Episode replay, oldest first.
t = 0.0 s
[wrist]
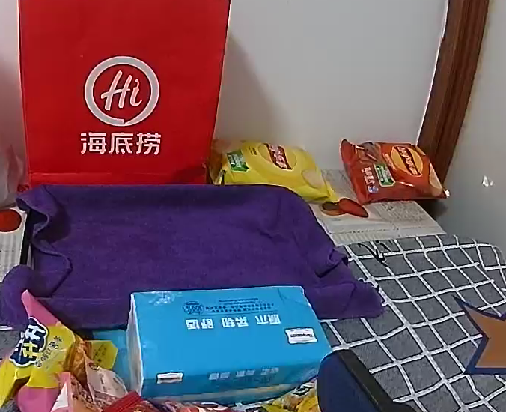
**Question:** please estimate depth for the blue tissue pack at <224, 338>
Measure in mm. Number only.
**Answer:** 340

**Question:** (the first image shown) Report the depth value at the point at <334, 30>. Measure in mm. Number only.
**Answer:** 680

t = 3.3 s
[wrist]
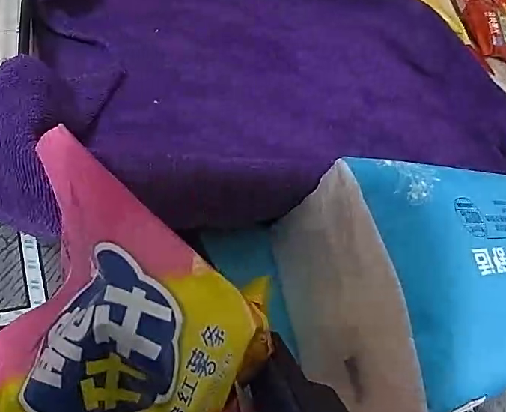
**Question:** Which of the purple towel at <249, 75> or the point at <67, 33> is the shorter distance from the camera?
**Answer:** point at <67, 33>

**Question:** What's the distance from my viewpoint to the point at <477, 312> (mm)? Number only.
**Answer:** 131

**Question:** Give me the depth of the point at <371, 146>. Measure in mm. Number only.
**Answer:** 246

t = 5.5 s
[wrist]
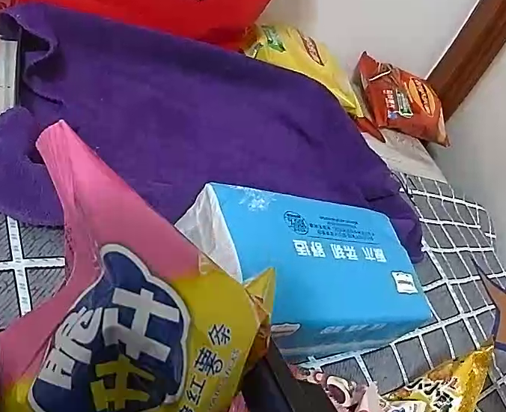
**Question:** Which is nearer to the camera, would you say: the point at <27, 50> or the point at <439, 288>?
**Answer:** point at <27, 50>

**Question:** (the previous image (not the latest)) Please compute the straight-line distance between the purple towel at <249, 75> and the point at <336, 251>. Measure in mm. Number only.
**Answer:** 130

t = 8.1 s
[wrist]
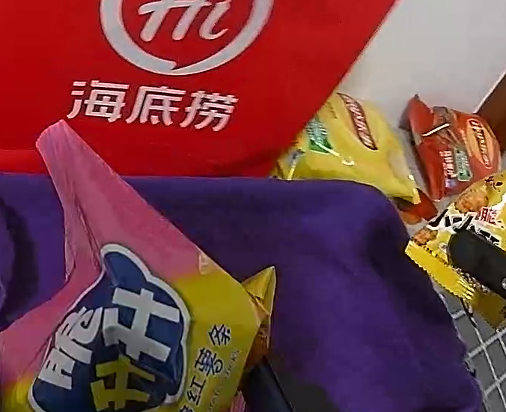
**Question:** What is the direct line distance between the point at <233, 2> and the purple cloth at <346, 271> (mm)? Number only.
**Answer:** 224

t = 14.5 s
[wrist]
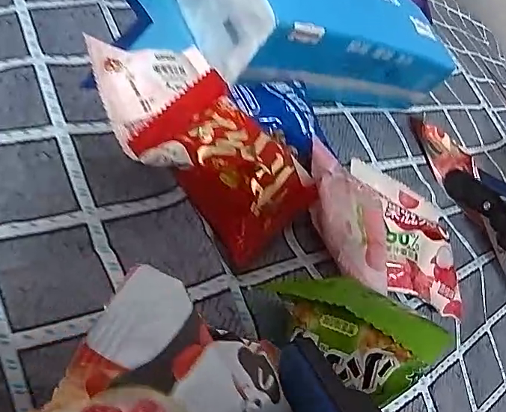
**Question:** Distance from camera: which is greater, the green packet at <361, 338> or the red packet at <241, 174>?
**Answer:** red packet

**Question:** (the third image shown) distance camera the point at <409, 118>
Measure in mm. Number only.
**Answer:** 652

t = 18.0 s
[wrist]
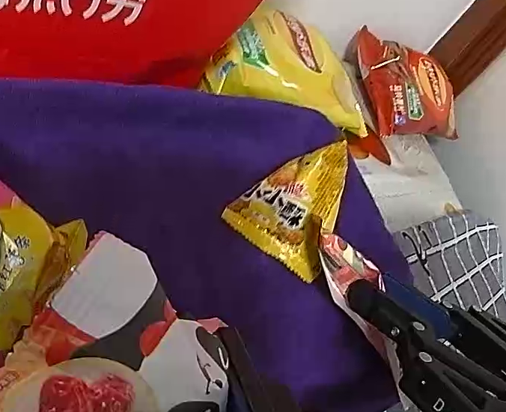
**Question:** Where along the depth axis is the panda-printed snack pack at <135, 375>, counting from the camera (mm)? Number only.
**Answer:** 74

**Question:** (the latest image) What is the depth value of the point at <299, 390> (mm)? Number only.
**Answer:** 243

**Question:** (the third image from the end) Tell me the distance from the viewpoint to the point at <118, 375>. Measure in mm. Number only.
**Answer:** 81

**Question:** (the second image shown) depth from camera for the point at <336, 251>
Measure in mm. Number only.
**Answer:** 149

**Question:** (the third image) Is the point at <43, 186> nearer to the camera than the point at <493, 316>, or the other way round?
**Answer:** point at <43, 186>

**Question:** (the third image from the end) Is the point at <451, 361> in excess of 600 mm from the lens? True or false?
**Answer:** False

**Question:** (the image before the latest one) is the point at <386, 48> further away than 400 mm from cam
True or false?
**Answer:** False

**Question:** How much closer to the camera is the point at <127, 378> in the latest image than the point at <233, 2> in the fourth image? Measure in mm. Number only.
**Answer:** 135

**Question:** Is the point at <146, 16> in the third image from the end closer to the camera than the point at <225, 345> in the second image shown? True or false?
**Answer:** False

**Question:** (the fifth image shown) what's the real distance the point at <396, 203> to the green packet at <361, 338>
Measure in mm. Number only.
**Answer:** 123

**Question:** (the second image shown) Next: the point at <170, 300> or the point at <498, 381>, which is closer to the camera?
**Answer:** point at <170, 300>

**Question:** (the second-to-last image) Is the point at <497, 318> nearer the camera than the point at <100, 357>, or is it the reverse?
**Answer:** point at <100, 357>

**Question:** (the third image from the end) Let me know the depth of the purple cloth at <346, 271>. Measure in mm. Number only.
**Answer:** 356

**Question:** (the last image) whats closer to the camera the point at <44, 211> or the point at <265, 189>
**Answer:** point at <44, 211>

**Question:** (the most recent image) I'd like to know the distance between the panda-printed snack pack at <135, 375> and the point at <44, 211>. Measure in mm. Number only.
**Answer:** 162

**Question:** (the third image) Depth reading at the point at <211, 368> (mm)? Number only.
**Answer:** 88

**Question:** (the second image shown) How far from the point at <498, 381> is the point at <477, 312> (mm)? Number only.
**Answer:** 23

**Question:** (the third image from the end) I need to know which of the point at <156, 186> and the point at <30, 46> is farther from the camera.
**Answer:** point at <156, 186>

